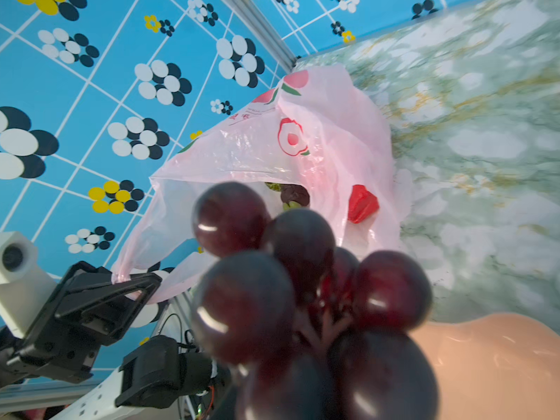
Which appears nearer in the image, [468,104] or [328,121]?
[328,121]

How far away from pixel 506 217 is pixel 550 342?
129 millimetres

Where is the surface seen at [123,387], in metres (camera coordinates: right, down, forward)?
(-0.242, 0.260, 0.412)

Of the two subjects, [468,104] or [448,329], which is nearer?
[448,329]

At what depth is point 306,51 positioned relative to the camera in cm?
70.5

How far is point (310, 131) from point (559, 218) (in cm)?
27.4

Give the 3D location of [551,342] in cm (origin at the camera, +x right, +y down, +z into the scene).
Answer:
(19.6, 9.0, 14.6)

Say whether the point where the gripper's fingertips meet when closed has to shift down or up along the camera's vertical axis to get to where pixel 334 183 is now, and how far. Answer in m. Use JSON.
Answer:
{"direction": "up", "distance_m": 0.078}

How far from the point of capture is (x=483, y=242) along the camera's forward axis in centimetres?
23.7

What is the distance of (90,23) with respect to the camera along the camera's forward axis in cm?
52.9

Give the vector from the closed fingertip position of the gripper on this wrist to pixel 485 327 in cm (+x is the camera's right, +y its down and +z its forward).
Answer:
(16.3, 4.6, 8.6)

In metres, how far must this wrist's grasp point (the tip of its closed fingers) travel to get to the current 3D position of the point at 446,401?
0.228

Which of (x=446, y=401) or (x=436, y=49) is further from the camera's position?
(x=436, y=49)

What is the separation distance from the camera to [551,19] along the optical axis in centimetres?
25.4

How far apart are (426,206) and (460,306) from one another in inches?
4.74

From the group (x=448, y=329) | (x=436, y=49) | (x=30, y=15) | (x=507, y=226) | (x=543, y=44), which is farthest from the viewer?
(x=30, y=15)

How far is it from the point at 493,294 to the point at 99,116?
29.94 inches

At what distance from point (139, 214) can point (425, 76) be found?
2.314 feet

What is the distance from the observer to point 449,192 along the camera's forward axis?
0.280 meters

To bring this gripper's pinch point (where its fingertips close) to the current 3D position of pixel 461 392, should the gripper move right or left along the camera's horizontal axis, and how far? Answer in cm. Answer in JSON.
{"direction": "right", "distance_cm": 16.0}

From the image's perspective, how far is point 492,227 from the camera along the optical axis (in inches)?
9.27

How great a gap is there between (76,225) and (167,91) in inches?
14.15

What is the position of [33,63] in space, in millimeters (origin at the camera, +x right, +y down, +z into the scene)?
(-459, -258, 505)

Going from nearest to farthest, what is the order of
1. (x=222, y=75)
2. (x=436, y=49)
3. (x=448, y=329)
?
(x=448, y=329)
(x=436, y=49)
(x=222, y=75)

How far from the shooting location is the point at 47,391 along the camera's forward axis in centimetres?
63.1

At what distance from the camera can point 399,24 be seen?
476 mm

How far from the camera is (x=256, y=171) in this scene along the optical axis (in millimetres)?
328
